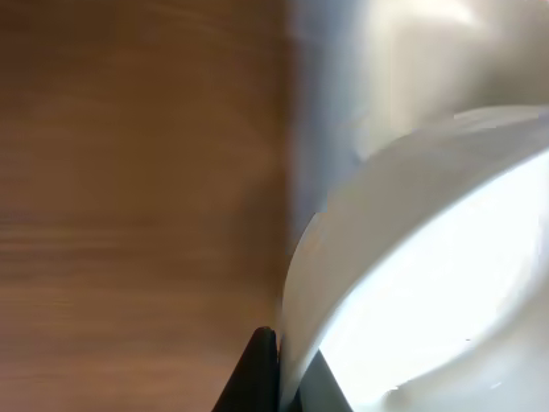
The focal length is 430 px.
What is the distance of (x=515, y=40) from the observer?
0.327 metres

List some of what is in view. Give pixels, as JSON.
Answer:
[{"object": "white bowl", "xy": [496, 263]}]

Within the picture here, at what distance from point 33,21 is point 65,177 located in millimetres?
104

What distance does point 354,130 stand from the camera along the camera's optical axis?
1.109 ft

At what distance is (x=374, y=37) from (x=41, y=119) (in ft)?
0.764

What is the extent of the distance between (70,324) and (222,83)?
0.193 meters

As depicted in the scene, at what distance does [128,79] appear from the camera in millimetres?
296

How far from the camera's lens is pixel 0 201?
27.0 cm

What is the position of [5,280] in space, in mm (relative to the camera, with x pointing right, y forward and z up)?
(-166, 269, -46)

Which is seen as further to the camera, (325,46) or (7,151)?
(325,46)

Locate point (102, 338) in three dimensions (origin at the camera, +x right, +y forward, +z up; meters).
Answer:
(-0.112, 0.283, -0.087)

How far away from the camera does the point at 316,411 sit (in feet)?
0.197

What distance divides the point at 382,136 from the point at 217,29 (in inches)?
5.71

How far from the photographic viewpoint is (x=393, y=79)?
0.313 meters

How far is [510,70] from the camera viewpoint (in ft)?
1.110

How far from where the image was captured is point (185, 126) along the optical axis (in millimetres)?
306
